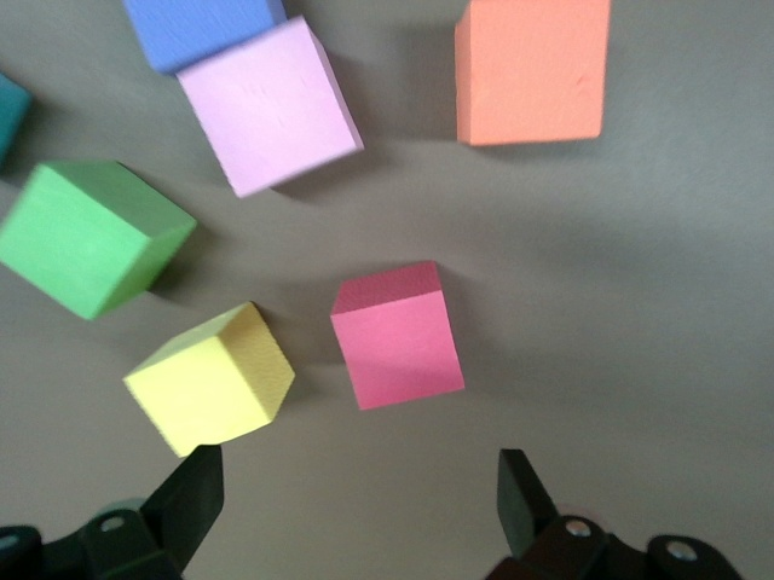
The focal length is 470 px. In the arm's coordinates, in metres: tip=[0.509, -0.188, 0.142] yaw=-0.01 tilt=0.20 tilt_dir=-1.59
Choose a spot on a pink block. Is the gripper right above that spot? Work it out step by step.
Pink block: at (391, 319)
Where the gripper would land: (371, 361)
Offset right in the picture: about 0.011 m
Offset up in the picture: about 0.024 m
Picture right, in the arm's axes = (cos(yaw), sin(yaw)) = (cos(-0.01), sin(-0.01)) = (1.000, -0.010)
Picture up, in the arm's axes = (-sin(yaw), cos(yaw)) = (0.010, 1.000)
Move = offset right * picture right + offset up * picture up = 0.011 * (1.000, -0.010) + 0.024 * (0.010, 1.000) = (0.011, 0.024) m
New position = tip + move = (0.509, -0.188) + (0.011, 0.024) = (0.520, -0.164) m
Length of the move = sqrt(0.011^2 + 0.024^2) = 0.026 m
Lined up (within 0.02 m)? 0.026 >= 0.02, so no
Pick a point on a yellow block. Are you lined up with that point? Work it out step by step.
Yellow block: at (213, 386)
Where the gripper would land: (371, 361)
Offset right in the picture: about -0.088 m
Offset up in the picture: about -0.014 m
Picture right, in the arm's axes = (cos(yaw), sin(yaw)) = (cos(-0.01), sin(-0.01)) = (1.000, -0.010)
Picture up, in the arm's axes = (-sin(yaw), cos(yaw)) = (0.010, 1.000)
Move = offset right * picture right + offset up * picture up = -0.088 * (1.000, -0.010) + (-0.014) * (0.010, 1.000) = (-0.088, -0.013) m
New position = tip + move = (0.509, -0.188) + (-0.088, -0.013) = (0.421, -0.201) m
Length of the move = sqrt((-0.088)^2 + (-0.013)^2) = 0.089 m
Lined up (within 0.02 m)? 0.089 >= 0.02, so no
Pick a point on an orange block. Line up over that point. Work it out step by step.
Orange block: at (530, 54)
Where the gripper would land: (371, 361)
Offset right in the picture: about 0.075 m
Offset up in the picture: about 0.149 m
Picture right, in the arm's axes = (cos(yaw), sin(yaw)) = (cos(-0.01), sin(-0.01)) = (1.000, -0.010)
Picture up, in the arm's axes = (-sin(yaw), cos(yaw)) = (0.010, 1.000)
Move = offset right * picture right + offset up * picture up = 0.075 * (1.000, -0.010) + 0.149 * (0.010, 1.000) = (0.076, 0.148) m
New position = tip + move = (0.509, -0.188) + (0.076, 0.148) = (0.585, -0.040) m
Length of the move = sqrt(0.076^2 + 0.148^2) = 0.166 m
Lined up to begin with (within 0.02 m)? 0.166 >= 0.02, so no
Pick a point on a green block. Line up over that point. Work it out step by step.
Green block: at (90, 232)
Where the gripper would land: (371, 361)
Offset right in the picture: about -0.139 m
Offset up in the picture: about 0.073 m
Picture right, in the arm's axes = (cos(yaw), sin(yaw)) = (cos(-0.01), sin(-0.01)) = (1.000, -0.010)
Picture up, in the arm's axes = (-sin(yaw), cos(yaw)) = (0.010, 1.000)
Move = offset right * picture right + offset up * picture up = -0.139 * (1.000, -0.010) + 0.073 * (0.010, 1.000) = (-0.138, 0.074) m
New position = tip + move = (0.509, -0.188) + (-0.138, 0.074) = (0.371, -0.114) m
Length of the move = sqrt((-0.138)^2 + 0.074^2) = 0.157 m
Lined up to begin with (within 0.02 m)? 0.157 >= 0.02, so no
